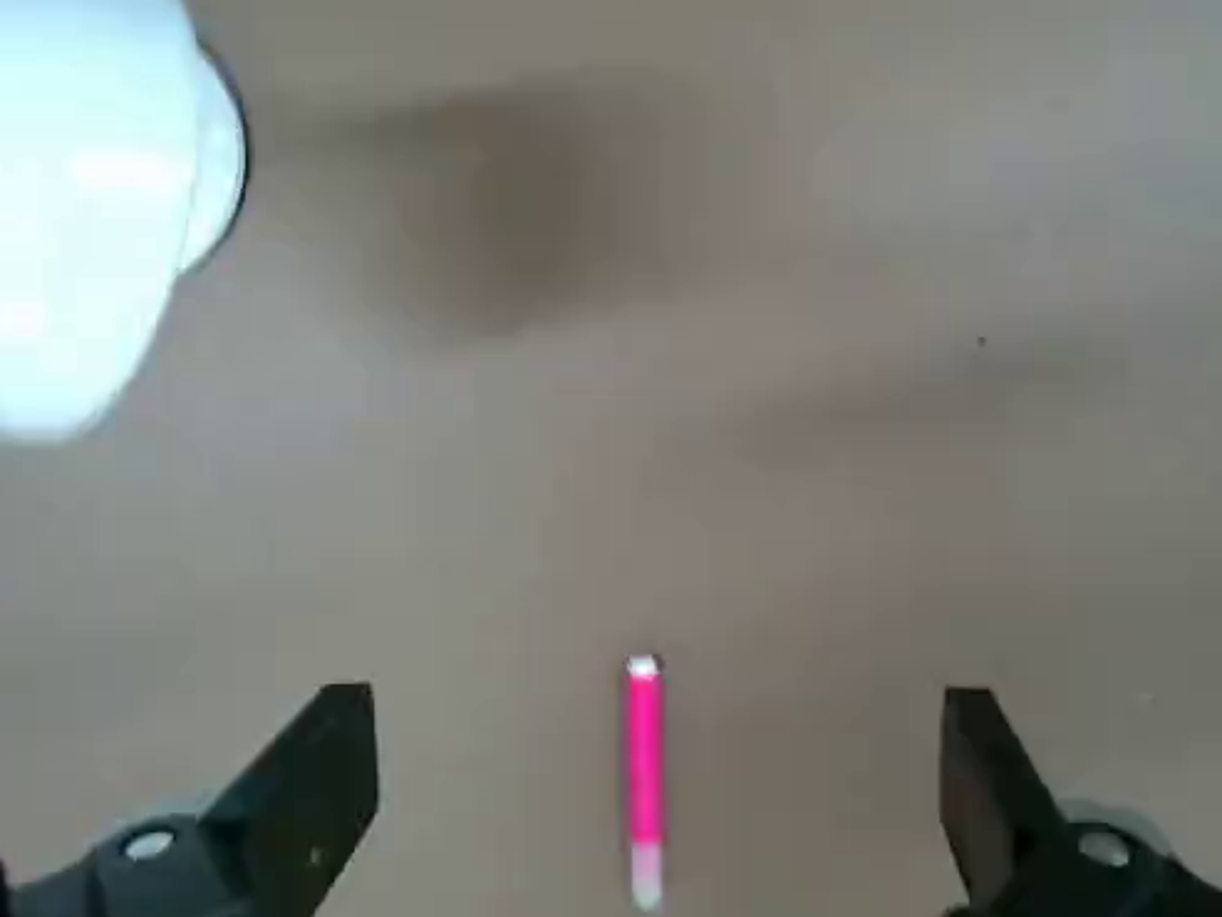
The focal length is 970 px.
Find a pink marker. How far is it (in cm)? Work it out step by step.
Pixel: (643, 667)
Endpoints: (641, 655), (648, 910)
Apparent size = sqrt((648 - 641)**2 + (910 - 655)**2) = 255 px
Actual size ~ 13.9 cm
Depth = focal length * actual size / apparent size = 970 * 13.9 / 255 = 52.9 cm
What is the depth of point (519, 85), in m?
0.47
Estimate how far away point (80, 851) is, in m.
0.48
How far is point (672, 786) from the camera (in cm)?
50.5
